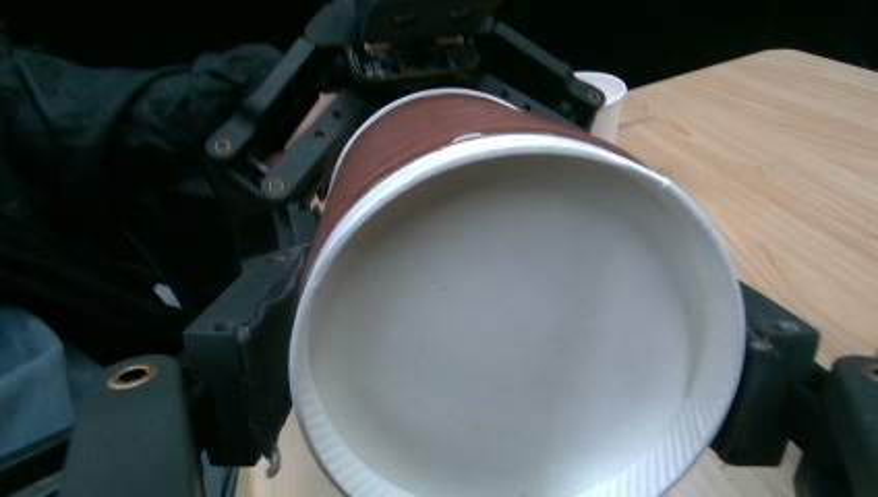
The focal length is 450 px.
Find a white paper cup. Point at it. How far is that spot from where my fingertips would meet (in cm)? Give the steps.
Where the fingertips would meet: pixel (473, 282), depth: about 11.2 cm
White paper cup: pixel (516, 346), depth: about 7.0 cm
Forward = object depth - fingertip depth = 7.0 - 11.2 = -4.2 cm
Right of the fingertips: about 0.3 cm
Down from the fingertips: about 0.7 cm
Distance = sqrt(forward^2 + right^2 + down^2) = sqrt((-4.2)^2 + 0.3^2 + 0.7^2) = 4.3 cm
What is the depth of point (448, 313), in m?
0.07
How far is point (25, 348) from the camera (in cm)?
22.9
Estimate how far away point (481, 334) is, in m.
0.07
